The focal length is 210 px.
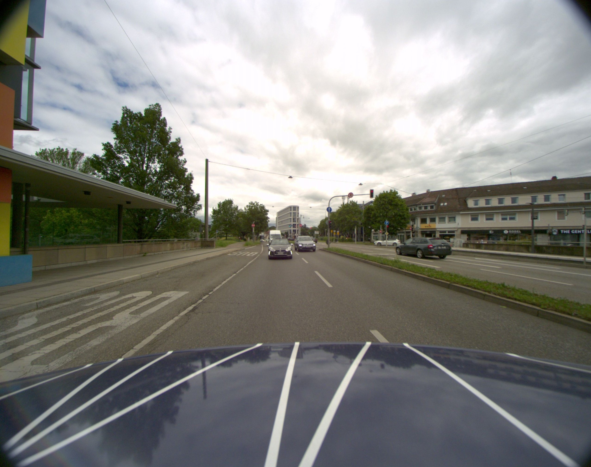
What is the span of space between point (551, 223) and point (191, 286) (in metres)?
54.2

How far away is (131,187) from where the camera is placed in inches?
719

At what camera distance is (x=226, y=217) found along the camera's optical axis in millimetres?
62970

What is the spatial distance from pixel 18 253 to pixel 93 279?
2.92 m

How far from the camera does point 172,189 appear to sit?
21.3 m

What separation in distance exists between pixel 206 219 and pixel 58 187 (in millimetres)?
18470

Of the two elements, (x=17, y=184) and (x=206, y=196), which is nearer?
(x=17, y=184)

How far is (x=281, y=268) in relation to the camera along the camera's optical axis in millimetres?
11196

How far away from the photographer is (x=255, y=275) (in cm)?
929

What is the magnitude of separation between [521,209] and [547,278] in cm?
4041

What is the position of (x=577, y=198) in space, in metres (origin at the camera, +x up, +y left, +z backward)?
(5.62, -45.58, -33.74)

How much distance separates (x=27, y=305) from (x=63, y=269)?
5.83 m

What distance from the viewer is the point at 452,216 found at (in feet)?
138

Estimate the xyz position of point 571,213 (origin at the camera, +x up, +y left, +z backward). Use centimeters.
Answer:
(316, -4481, -3393)

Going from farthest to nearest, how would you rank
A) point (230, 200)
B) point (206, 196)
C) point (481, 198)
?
1. point (230, 200)
2. point (481, 198)
3. point (206, 196)

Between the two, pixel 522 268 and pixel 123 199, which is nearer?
pixel 123 199

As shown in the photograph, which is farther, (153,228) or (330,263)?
(153,228)

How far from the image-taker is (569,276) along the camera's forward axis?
9217 millimetres

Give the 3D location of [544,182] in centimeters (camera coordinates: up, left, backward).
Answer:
(950, -4640, -3902)

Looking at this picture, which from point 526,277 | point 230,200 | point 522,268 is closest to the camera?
point 526,277

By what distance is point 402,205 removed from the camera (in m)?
42.1

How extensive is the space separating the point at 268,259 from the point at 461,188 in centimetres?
4967

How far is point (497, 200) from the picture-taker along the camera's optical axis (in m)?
38.6
